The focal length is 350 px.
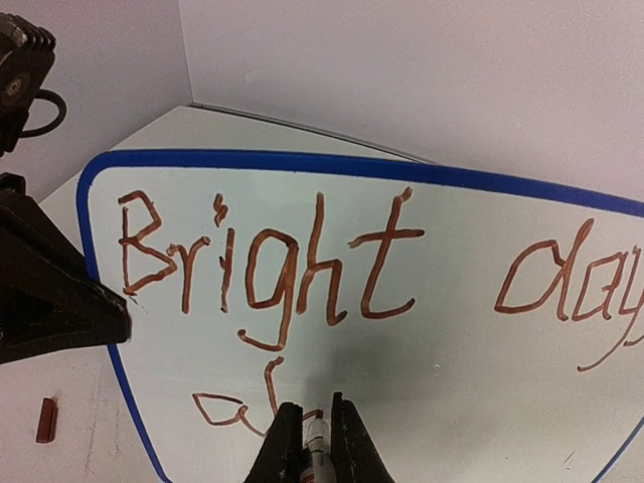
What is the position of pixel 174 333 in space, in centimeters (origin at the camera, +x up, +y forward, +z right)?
(-3.5, 12.5, -5.5)

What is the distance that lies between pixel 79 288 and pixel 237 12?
543mm

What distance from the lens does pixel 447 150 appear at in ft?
1.576

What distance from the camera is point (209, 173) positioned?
4.08 inches

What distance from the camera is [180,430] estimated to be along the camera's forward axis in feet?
0.477

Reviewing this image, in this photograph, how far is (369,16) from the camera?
1.311ft

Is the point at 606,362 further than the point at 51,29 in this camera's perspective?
No

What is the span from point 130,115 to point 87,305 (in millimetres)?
553

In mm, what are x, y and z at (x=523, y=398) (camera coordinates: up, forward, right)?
(-66, 120, 89)

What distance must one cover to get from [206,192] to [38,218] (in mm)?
88

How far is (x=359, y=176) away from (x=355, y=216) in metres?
0.012

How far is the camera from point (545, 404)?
0.120 meters

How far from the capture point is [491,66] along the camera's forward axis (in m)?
0.370

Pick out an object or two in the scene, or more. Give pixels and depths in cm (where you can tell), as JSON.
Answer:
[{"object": "cap", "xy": [45, 420], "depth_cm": 20.5}, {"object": "marker", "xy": [316, 435]}]

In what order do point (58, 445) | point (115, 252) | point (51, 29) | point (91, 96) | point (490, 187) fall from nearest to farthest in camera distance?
point (490, 187)
point (115, 252)
point (58, 445)
point (51, 29)
point (91, 96)

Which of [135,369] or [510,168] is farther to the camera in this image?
[510,168]

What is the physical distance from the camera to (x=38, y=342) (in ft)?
0.359

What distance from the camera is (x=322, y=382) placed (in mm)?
126
